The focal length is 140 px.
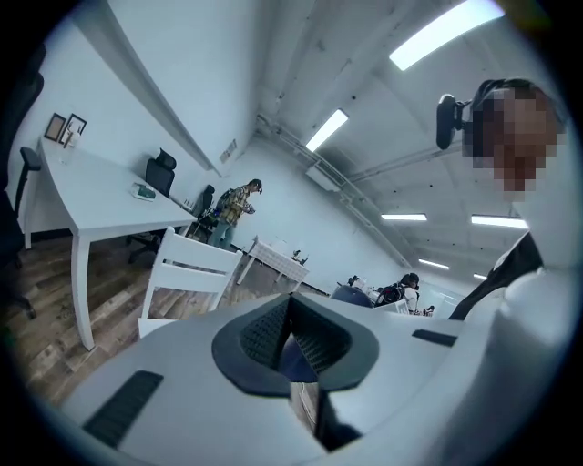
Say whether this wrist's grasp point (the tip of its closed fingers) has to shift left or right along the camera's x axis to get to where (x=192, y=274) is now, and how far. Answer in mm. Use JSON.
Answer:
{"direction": "left", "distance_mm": 402}

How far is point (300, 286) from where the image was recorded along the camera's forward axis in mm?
3592

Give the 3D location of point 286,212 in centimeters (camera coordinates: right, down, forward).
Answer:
(-9.9, -46.8, 359.5)

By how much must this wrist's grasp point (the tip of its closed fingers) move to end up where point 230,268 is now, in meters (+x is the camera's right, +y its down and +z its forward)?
(-0.297, 0.129, 0.508)

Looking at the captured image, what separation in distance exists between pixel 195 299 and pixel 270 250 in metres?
1.175

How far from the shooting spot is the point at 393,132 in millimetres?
1619

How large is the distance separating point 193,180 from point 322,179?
288.6 cm

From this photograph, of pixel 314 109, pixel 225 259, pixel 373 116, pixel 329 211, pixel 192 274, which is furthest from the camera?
pixel 329 211

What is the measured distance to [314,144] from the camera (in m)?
2.278

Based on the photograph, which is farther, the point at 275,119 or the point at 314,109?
the point at 275,119

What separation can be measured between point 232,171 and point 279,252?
2.490m

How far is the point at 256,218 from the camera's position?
11.211 feet

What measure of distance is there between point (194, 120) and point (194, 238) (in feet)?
6.299

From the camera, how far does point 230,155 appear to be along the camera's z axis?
270.5 centimetres

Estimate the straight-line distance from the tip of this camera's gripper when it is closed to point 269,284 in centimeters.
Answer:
269.3

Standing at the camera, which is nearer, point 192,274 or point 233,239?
point 192,274

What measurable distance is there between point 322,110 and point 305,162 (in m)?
1.636

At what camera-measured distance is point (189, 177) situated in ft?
6.513

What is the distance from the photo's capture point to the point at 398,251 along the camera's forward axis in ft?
14.689

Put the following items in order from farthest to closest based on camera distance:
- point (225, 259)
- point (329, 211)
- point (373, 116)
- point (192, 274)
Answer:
point (329, 211), point (373, 116), point (225, 259), point (192, 274)

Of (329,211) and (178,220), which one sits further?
(329,211)

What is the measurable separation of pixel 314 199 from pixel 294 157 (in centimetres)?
131.7

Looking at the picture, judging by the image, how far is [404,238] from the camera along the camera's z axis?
168.97 inches

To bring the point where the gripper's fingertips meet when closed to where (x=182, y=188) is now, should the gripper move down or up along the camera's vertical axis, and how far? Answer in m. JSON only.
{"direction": "up", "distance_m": 0.769}

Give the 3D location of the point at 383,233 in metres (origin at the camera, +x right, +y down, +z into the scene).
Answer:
(3.245, 0.113, 4.226)

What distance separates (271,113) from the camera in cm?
232.1

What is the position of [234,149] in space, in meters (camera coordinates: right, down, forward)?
(-1.252, -1.818, 2.717)
